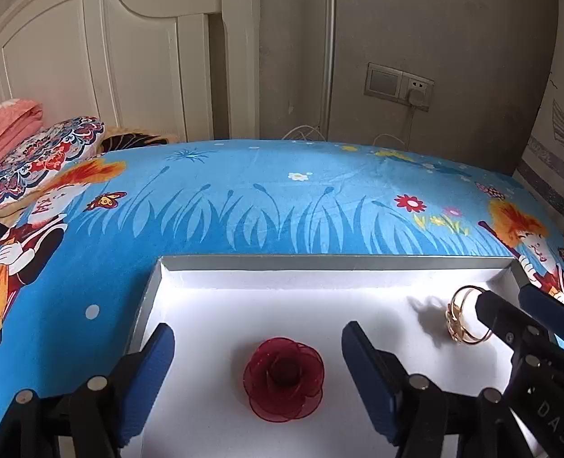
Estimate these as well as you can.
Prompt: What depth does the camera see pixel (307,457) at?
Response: 0.105 m

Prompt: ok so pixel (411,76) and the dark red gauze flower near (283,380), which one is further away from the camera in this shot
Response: Pixel (411,76)

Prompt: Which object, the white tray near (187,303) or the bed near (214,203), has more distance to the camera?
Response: The bed

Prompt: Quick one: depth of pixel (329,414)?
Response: 0.123 m

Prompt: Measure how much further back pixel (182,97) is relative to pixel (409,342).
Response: 0.498 m

